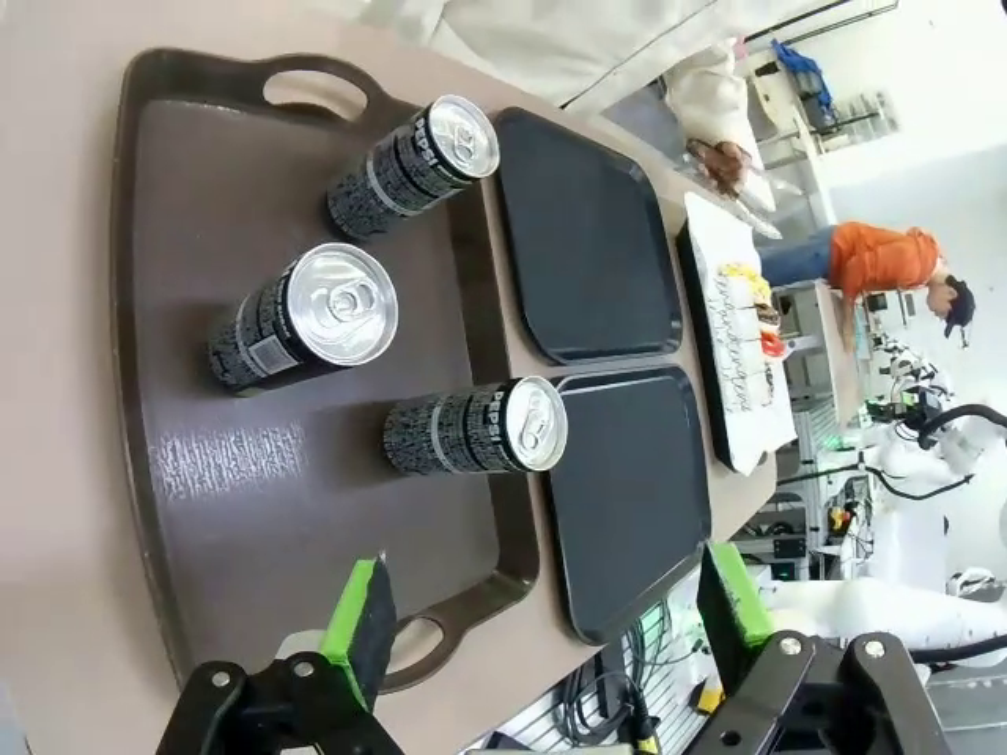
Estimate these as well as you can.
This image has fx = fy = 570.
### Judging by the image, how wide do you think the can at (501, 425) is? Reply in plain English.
The can at (501, 425) is approximately 1.9 in in width.

